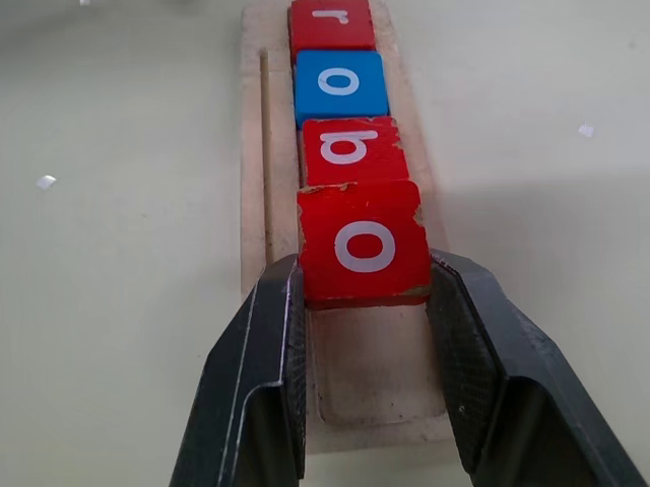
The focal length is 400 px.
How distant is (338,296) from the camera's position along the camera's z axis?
90mm

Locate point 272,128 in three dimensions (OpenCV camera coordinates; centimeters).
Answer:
(-1.6, -3.9, 13.5)

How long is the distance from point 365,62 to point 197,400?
0.13m

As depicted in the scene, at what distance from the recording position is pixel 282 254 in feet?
0.38

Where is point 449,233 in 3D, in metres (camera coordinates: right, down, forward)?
(0.040, -0.003, 0.124)

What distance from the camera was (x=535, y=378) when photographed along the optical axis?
0.06 metres

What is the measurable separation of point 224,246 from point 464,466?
83 millimetres

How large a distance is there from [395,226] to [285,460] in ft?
0.18

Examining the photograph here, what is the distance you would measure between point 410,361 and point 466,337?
0.112 ft

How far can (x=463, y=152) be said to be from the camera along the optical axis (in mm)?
137

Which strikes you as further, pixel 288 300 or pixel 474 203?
pixel 474 203

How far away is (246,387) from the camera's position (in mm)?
59

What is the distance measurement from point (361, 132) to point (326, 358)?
7.1 centimetres

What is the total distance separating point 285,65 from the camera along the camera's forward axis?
14.8cm

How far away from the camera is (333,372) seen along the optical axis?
99 mm

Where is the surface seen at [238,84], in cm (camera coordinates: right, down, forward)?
(-3.0, -5.9, 14.8)

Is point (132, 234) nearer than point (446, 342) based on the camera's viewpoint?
No

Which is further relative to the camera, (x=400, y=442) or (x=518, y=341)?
(x=400, y=442)

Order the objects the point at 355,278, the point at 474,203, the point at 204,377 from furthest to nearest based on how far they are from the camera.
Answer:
the point at 474,203 → the point at 355,278 → the point at 204,377

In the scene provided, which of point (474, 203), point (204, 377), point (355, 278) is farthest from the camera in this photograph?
point (474, 203)

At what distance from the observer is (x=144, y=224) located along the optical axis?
12.3cm

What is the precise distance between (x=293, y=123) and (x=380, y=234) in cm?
6.0

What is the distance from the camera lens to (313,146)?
12.5 cm
